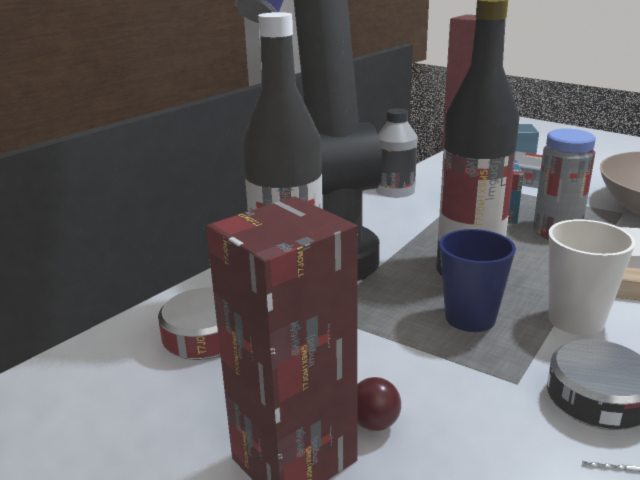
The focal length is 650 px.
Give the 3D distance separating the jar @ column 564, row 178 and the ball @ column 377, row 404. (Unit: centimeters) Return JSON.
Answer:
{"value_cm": 42.4}
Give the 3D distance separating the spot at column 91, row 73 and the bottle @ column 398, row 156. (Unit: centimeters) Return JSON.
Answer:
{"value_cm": 322.8}
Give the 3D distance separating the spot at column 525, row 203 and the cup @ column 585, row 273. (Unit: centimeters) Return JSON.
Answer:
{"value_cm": 34.6}
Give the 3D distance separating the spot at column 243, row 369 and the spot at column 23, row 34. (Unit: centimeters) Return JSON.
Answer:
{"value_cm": 350.1}
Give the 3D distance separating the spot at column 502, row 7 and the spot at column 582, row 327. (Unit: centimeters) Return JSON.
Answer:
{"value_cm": 32.1}
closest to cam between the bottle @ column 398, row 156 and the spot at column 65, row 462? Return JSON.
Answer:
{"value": "spot at column 65, row 462"}
